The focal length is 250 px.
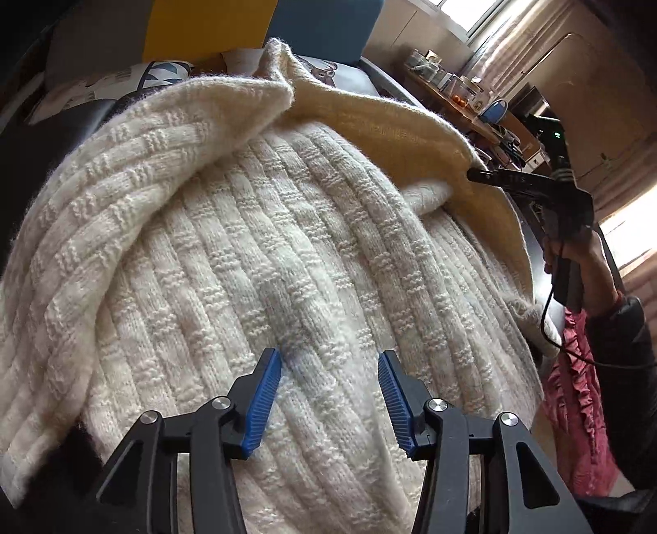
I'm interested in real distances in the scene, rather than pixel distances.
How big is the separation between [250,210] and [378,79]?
862 mm

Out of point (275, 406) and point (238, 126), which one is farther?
point (238, 126)

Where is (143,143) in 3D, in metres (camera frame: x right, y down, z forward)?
(-0.099, -0.079, 0.093)

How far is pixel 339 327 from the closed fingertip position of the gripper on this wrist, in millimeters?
18

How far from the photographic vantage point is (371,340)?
15.1 centimetres

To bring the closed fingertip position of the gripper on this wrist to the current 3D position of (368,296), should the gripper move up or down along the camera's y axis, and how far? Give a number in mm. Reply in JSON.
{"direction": "up", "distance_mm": 30}

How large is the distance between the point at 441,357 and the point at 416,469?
7.7 cm

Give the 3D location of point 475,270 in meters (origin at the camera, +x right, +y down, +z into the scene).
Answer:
(0.162, -0.021, 0.245)

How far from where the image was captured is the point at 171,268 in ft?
0.38

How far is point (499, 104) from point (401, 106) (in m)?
1.89

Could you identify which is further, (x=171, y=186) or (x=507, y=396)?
(x=507, y=396)

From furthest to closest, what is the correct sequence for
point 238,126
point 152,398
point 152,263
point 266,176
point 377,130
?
point 377,130, point 266,176, point 238,126, point 152,263, point 152,398

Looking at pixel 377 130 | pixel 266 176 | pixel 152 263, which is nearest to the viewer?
pixel 152 263

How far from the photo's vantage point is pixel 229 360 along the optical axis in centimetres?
11.1

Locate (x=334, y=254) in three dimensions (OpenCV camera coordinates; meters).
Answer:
(0.005, -0.022, 0.163)

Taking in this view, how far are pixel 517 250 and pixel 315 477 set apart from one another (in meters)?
0.34

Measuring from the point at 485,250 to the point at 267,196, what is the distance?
26.9cm

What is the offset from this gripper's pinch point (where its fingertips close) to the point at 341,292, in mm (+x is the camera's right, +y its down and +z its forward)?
(8, -33, 23)

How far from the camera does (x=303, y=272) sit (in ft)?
0.47

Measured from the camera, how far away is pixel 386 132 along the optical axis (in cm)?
23.0

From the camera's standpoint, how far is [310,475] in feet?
0.32

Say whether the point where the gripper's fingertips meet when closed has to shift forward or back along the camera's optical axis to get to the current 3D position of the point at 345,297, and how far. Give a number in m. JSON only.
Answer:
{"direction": "forward", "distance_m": 0.024}

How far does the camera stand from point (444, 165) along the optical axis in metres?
0.25

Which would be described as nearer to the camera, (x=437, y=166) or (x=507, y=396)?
(x=507, y=396)

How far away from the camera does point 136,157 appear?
9.0 cm

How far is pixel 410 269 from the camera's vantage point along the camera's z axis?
164 millimetres

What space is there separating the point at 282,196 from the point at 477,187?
23.6 cm
